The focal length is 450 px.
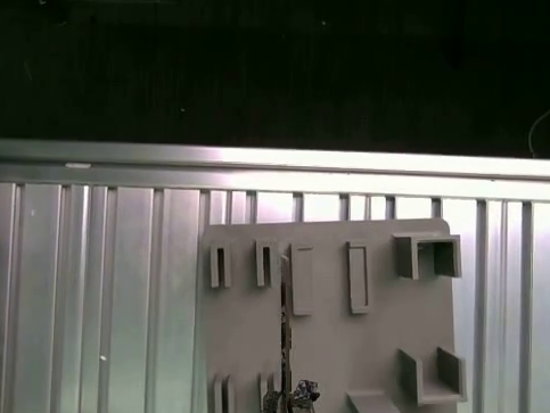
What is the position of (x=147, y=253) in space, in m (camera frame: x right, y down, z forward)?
(-0.107, 0.039, 0.375)

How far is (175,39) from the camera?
1172 millimetres

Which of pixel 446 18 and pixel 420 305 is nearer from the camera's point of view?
pixel 420 305

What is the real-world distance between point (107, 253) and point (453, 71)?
3.642 feet

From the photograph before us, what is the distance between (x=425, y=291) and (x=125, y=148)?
27.9cm

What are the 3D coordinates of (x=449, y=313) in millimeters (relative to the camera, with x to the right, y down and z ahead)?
(146, 90, 379)

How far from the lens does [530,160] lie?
0.39m

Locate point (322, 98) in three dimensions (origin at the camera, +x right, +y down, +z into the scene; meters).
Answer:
(0.123, -0.279, 1.184)

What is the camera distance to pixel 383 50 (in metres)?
1.20

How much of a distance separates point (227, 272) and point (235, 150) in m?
0.10

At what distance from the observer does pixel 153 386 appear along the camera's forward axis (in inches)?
14.51

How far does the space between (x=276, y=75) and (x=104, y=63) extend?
1.463 feet

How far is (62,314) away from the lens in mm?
368

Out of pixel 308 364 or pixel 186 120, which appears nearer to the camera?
pixel 308 364

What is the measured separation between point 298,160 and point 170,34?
932mm

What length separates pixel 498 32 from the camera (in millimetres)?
1229

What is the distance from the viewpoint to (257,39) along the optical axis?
118.6 centimetres

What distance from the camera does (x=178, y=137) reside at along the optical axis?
115.9cm

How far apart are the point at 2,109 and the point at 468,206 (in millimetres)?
1180

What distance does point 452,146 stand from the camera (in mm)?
1203

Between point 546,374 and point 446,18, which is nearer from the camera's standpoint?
point 546,374
